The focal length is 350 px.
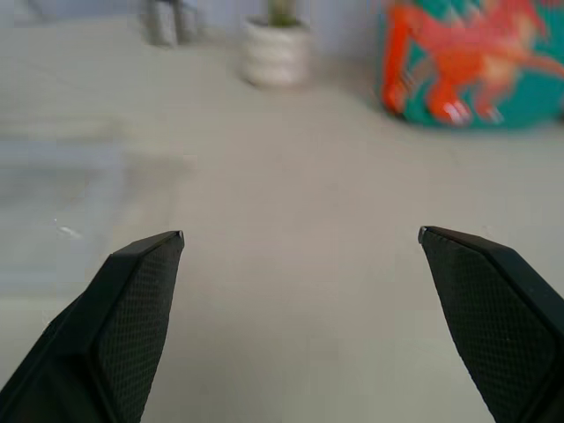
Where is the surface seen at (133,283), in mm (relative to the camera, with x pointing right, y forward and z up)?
(-28, 68, -14)

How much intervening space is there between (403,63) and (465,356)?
1.240 ft

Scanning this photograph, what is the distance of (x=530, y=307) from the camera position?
6.1cm

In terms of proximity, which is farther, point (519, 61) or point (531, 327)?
point (519, 61)

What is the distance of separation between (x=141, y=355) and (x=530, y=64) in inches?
18.94

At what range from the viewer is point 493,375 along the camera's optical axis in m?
0.070

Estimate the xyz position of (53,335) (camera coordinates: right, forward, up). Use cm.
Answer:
(-3.8, 5.8, -2.1)

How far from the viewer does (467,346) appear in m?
0.079

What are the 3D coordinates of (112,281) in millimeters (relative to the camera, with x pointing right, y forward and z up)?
(-32, 67, -14)

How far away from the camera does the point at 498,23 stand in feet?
1.202

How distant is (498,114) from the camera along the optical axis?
1.332 feet

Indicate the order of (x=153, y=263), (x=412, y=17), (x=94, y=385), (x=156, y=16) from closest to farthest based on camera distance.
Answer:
(x=94, y=385) < (x=153, y=263) < (x=412, y=17) < (x=156, y=16)

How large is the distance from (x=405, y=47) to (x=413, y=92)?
1.93 inches

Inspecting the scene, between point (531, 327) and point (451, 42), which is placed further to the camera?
point (451, 42)

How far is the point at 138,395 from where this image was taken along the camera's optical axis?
6.9 cm

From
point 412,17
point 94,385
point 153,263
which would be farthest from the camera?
point 412,17

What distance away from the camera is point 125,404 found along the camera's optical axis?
6.4 centimetres

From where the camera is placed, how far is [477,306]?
7.5 cm

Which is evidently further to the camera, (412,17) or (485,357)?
(412,17)

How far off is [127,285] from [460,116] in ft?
1.414

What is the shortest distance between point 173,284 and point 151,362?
2.2 cm

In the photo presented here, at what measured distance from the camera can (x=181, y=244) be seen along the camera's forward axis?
0.326 feet
